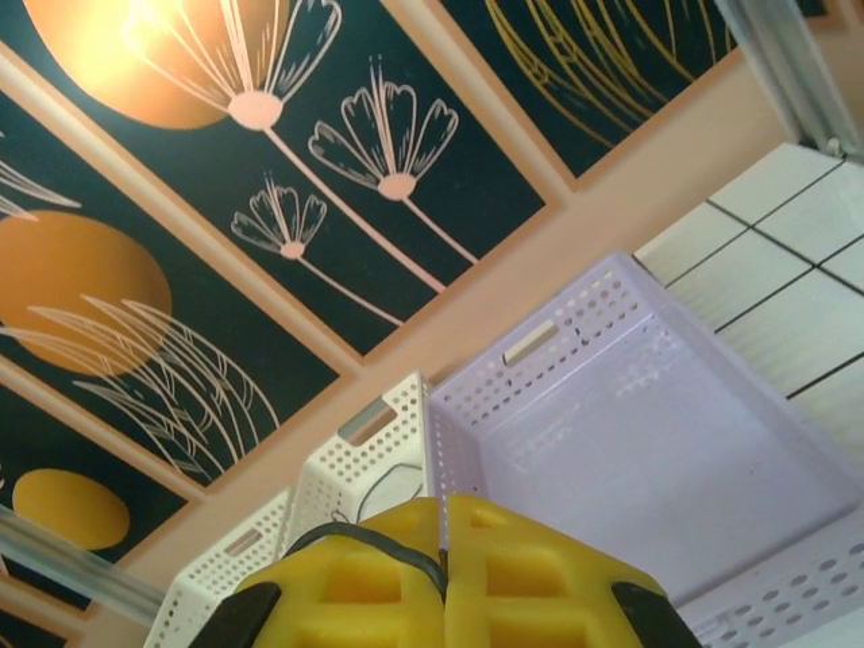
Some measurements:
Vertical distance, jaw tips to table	282mm
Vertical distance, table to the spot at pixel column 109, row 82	495mm
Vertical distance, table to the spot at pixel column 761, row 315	0mm
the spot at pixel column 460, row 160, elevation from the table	201mm
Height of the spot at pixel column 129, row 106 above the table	468mm
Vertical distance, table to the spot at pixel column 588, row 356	0mm
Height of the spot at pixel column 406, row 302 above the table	104mm
